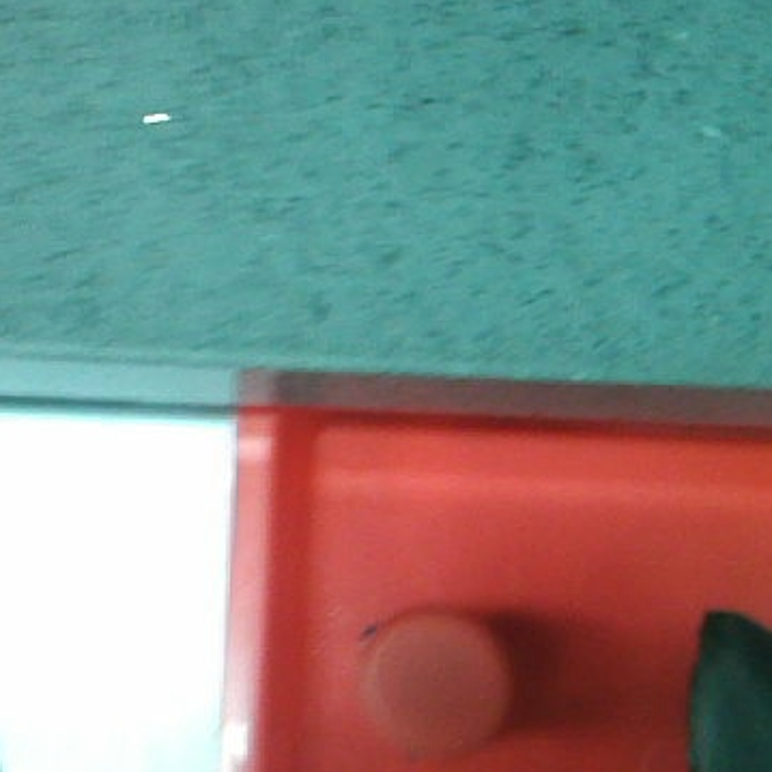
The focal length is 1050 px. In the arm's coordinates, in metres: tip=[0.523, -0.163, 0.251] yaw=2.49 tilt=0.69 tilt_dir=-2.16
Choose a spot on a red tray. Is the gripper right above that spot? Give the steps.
Red tray: at (592, 538)
Going straight down, the gripper lands at: (390, 742)
Error right in the image ≈ 0.067 m
Error up in the image ≈ 0.062 m
Image right, in the arm's axes = (cos(yaw), sin(yaw)) = (cos(2.49), sin(2.49)) = (-0.795, 0.606)
Image up, in the arm's axes = (-sin(yaw), cos(yaw)) = (-0.606, -0.795)
Move = error right × image right + error up × image up = 0.067 × (-0.795, 0.606) + 0.062 × (-0.606, -0.795) = (-0.091, -0.009) m
Goal = tip + move = (0.523, -0.163) + (-0.091, -0.009) = (0.432, -0.172) m
Length of the move = √((-0.091)² + (-0.009)²) = 0.091 m
Lined up (within 0.02 m)? 0.091 ≥ 0.02, so no
